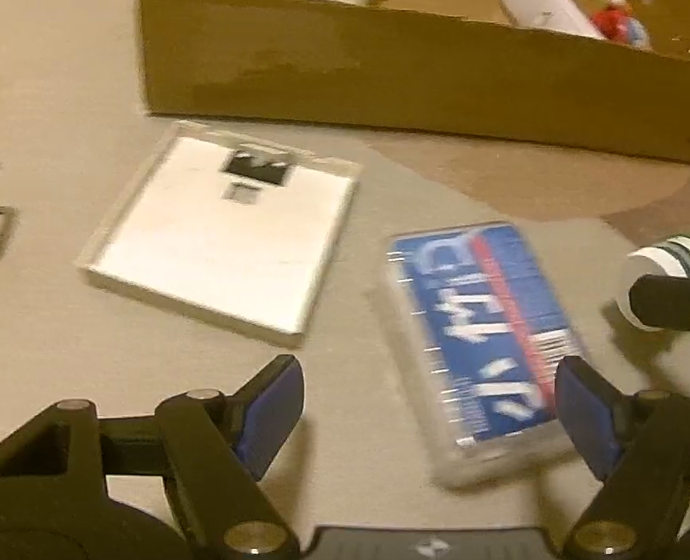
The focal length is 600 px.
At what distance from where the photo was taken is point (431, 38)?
0.235 m

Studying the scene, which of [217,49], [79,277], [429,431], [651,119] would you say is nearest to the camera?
[429,431]

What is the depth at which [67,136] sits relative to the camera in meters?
0.255

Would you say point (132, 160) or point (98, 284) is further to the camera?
point (132, 160)

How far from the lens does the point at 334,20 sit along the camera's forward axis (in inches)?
9.01

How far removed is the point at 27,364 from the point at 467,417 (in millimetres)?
148

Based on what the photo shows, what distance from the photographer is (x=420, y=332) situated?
7.18 inches

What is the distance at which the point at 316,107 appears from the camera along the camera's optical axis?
26.6 centimetres

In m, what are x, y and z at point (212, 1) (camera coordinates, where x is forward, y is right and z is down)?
(0.221, -0.057, -0.111)

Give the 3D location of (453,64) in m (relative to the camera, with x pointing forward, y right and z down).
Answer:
(0.246, 0.046, -0.094)

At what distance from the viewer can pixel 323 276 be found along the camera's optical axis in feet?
0.738

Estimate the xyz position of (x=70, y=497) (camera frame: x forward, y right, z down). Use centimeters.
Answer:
(6.8, -3.6, 2.8)

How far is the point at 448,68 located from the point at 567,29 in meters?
0.115

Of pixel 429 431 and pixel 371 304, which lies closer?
pixel 429 431

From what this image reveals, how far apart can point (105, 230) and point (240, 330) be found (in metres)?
0.068

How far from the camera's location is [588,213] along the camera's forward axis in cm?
26.2

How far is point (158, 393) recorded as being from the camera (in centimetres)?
18.9

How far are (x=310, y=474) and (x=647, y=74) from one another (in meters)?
0.231

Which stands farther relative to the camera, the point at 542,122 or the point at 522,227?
the point at 542,122

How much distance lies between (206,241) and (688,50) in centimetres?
33.7

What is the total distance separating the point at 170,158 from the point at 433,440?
16.1 cm

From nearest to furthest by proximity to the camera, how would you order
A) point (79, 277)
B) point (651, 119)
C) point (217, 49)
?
point (79, 277), point (217, 49), point (651, 119)

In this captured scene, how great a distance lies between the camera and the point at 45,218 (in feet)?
0.740
